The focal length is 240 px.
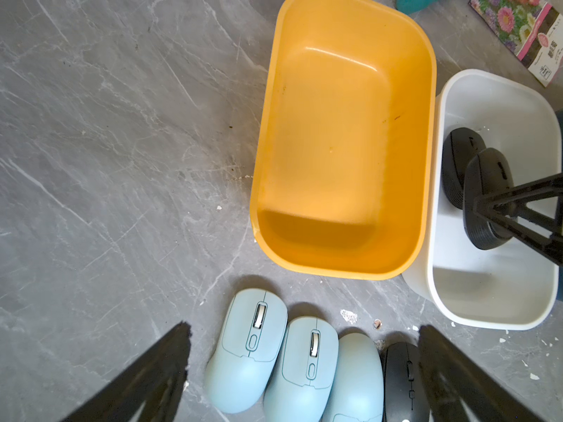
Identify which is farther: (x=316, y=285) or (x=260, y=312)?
(x=316, y=285)

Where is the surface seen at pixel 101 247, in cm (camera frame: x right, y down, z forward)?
(-16.6, 3.1, 23.5)

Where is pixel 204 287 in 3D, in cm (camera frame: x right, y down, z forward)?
(-7.5, 7.2, 24.5)

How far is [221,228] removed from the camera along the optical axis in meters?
0.250

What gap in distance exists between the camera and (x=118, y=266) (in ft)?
0.774

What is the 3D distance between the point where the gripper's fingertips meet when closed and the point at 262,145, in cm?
14.0

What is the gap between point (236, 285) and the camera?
249 mm

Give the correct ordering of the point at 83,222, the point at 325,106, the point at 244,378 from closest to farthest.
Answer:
the point at 244,378 → the point at 83,222 → the point at 325,106

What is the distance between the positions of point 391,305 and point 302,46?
0.298 meters

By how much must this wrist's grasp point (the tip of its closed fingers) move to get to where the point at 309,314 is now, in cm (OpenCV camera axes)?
(2.3, 5.8, 16.2)

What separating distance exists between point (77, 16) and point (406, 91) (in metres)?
0.343

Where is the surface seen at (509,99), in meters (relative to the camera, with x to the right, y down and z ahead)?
(0.263, -0.120, 0.247)

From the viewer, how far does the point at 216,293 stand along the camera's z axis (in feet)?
0.809

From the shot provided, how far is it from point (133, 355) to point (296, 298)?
15.9cm

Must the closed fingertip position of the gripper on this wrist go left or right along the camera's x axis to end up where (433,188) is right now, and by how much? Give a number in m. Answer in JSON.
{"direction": "right", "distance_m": 0.136}

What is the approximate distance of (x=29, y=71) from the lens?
0.233m

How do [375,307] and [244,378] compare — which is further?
[375,307]

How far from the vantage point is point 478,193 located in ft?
0.691

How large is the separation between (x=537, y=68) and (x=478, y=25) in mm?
114

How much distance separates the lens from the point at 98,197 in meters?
0.236

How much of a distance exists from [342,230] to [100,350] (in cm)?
25.5

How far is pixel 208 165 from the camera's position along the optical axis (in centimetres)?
25.1

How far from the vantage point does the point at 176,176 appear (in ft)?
0.809

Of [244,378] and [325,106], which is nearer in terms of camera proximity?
[244,378]

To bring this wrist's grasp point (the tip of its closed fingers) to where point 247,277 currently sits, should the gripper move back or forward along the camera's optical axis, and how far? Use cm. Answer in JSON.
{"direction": "forward", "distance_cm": 15.5}

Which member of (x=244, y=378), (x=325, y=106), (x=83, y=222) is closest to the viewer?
(x=244, y=378)

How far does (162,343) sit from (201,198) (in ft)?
0.582
